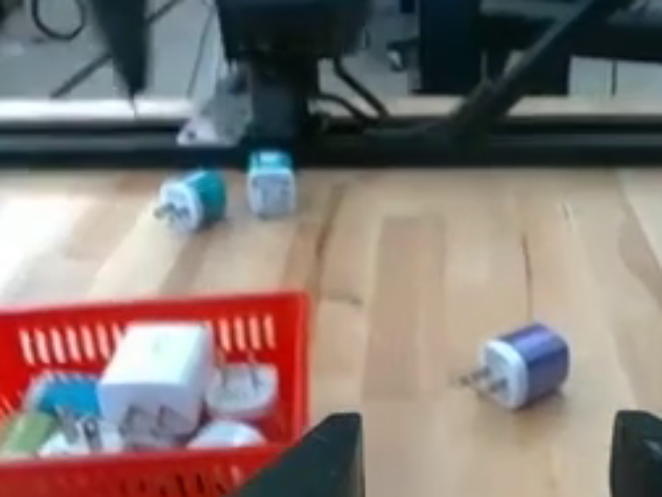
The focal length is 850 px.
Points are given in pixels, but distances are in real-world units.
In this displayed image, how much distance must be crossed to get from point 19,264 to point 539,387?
0.356 m

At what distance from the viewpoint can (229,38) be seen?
25.29 inches

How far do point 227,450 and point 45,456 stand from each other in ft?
0.273

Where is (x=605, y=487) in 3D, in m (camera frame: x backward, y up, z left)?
(-0.351, -0.103, -0.118)

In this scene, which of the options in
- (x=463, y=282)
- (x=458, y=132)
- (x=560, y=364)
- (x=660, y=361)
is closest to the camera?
(x=560, y=364)

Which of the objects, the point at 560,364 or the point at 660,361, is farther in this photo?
the point at 660,361

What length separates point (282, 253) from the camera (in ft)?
1.867

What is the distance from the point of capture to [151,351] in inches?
14.64

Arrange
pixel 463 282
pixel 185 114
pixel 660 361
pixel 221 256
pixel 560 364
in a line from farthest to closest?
1. pixel 185 114
2. pixel 221 256
3. pixel 463 282
4. pixel 660 361
5. pixel 560 364

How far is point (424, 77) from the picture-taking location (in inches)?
38.72

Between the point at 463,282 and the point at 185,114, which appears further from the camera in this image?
the point at 185,114

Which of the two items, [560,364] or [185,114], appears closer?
[560,364]

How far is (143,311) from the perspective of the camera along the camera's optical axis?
40.8cm

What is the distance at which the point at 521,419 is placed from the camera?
397mm

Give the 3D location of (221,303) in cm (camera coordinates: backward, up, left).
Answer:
(-40.1, -2.6, 4.9)

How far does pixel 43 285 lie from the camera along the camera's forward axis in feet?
1.805

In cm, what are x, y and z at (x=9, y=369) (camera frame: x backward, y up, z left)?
(-41.0, -5.7, 14.9)

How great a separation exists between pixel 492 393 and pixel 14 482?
8.51 inches

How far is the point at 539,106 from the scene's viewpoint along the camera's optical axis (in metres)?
0.775

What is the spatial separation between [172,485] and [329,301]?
209 millimetres

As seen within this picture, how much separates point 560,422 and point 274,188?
294mm

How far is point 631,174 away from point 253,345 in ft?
1.265

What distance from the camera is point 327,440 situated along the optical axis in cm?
9.5
